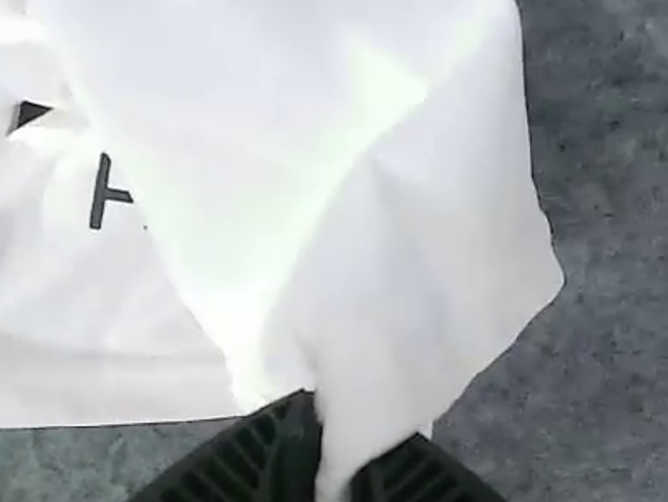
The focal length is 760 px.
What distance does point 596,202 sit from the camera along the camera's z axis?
21.6 centimetres

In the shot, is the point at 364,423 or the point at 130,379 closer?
the point at 364,423

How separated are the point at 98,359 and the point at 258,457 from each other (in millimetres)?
102

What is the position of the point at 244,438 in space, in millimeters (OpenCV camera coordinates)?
(-14, 29, 117)

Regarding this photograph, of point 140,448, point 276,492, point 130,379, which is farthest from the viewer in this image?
point 140,448

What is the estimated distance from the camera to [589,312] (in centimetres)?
22.5

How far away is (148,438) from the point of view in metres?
0.24

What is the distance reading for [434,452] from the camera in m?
0.12

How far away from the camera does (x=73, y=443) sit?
0.24 metres

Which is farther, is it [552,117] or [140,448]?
[140,448]

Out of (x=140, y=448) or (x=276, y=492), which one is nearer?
(x=276, y=492)

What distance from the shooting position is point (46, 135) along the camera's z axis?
180 mm

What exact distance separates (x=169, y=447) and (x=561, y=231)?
0.14 meters

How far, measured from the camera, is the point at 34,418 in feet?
0.68

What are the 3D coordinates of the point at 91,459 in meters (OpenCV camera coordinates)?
(-0.076, 0.066, 0.243)

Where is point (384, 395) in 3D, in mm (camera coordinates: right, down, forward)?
(8, 24, 126)

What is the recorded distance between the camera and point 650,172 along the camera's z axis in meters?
0.21

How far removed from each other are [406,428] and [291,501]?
0.02 m

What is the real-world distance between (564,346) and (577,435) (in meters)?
0.03

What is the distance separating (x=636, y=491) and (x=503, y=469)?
4.6 centimetres

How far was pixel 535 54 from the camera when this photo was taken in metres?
0.20

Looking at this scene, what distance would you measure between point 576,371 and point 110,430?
14.7 centimetres

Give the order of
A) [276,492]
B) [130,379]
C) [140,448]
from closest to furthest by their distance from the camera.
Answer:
[276,492]
[130,379]
[140,448]
